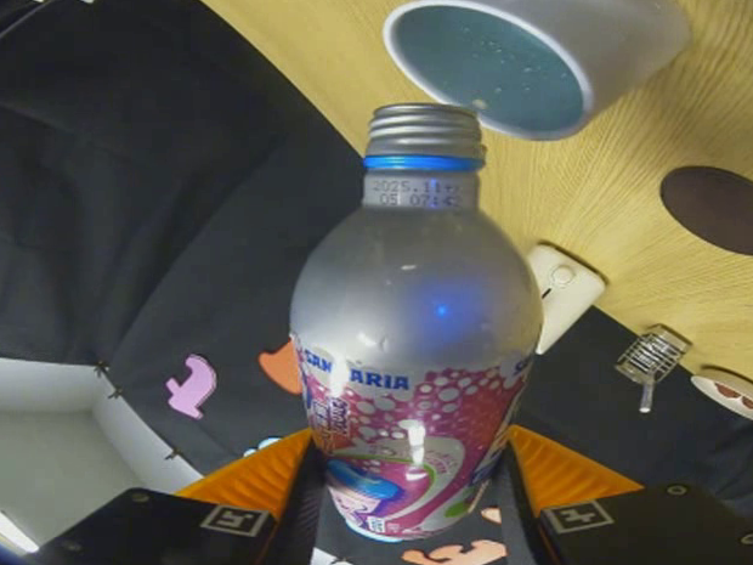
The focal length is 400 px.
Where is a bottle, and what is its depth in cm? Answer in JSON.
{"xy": [414, 315], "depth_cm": 7.8}
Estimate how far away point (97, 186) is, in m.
0.61
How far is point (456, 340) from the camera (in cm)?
7.9
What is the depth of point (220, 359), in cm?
92.5
